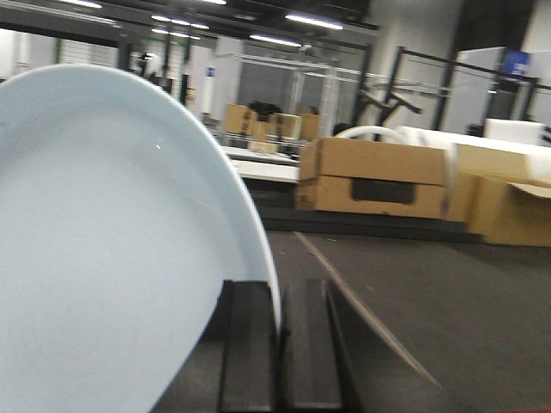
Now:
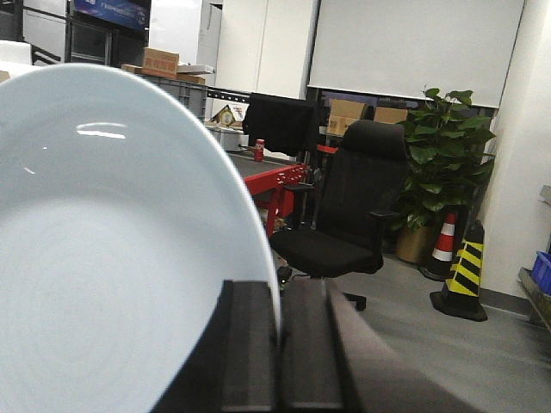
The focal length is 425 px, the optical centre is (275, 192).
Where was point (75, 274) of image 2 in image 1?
[107, 297]
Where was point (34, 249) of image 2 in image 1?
[65, 269]
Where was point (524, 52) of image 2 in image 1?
out of view
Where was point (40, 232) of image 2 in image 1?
[72, 251]
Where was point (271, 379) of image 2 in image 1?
on the gripper
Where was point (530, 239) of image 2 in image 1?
out of view
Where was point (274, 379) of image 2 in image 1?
on the gripper
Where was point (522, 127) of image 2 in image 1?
out of view
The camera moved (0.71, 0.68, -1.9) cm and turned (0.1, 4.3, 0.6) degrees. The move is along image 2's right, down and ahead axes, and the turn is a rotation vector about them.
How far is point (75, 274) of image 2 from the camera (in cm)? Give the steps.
In image 1: (107, 297)
Lens distortion: small
Corrected for the turn = (107, 297) rotated by (-0.1, -4.3, -0.6) degrees = (70, 303)
Parallax in y = 303 - 274 = 29 px
Pixels from centre = 303 - 192 = 111 px
Depth = (focal length · move down - pixels from centre · move ahead) / parallax = (425 · 0.68 - 111 · (-1.9)) / 29 = (289 - (-210.9)) / 29 = 499.9 / 29 = 17.2 cm
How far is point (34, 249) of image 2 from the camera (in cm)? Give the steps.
In image 1: (65, 269)
Lens distortion: small
Corrected for the turn = (65, 269) rotated by (-0.1, -4.3, -0.6) degrees = (25, 275)
Parallax in y = 275 - 249 = 26 px
Pixels from centre = 275 - 192 = 83 px
Depth = (focal length · move down - pixels from centre · move ahead) / parallax = (425 · 0.68 - 83 · (-1.9)) / 26 = (289 - (-157.7)) / 26 = 446.7 / 26 = 17.2 cm
